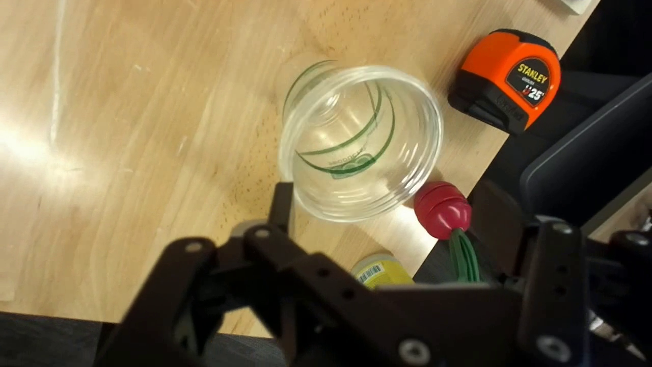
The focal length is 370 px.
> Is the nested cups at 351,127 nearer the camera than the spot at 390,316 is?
no
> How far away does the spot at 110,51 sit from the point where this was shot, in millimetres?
252 millimetres
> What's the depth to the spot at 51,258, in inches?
11.8 inches
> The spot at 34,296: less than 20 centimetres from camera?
no
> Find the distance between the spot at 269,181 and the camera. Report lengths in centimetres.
32.5 centimetres
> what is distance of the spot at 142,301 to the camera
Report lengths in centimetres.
8.7 centimetres
